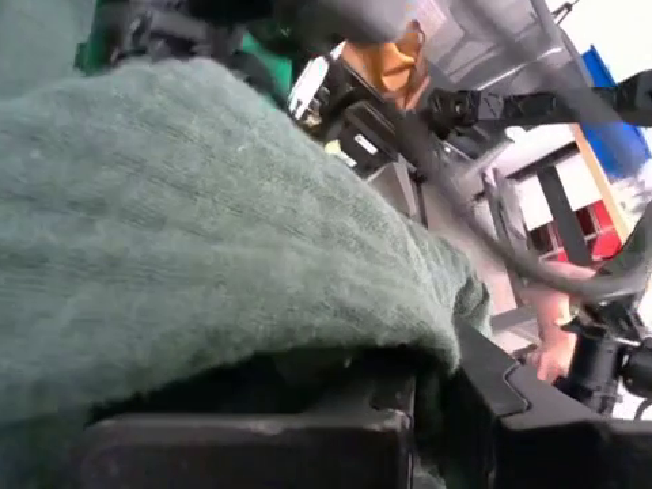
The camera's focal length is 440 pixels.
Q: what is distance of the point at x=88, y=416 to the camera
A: About 67 mm from the camera.
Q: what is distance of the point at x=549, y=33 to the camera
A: About 1149 mm from the camera.
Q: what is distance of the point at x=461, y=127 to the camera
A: About 658 mm from the camera.
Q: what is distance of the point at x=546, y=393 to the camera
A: About 61 mm from the camera.
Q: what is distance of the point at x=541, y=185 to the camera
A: About 2752 mm from the camera.
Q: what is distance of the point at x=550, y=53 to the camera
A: About 1158 mm from the camera.
